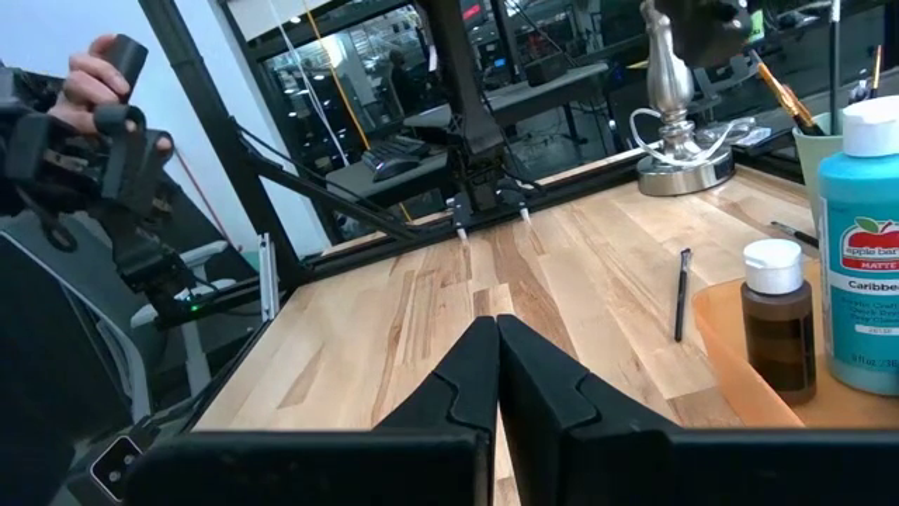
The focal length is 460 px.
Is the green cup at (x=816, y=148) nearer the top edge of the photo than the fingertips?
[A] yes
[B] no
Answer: A
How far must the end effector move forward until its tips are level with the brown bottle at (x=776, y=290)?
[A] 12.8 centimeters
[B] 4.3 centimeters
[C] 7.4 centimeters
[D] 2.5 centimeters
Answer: A
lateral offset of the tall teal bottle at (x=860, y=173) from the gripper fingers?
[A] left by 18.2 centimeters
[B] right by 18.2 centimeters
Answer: B
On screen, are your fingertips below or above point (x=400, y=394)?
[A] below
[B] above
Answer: B
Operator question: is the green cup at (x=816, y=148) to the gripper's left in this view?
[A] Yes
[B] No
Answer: B
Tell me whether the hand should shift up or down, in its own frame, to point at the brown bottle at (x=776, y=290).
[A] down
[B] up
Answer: A
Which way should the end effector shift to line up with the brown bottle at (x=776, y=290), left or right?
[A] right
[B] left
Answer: A
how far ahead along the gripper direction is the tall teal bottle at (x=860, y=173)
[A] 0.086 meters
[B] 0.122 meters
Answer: B
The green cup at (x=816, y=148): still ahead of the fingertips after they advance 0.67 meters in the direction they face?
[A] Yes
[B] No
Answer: B
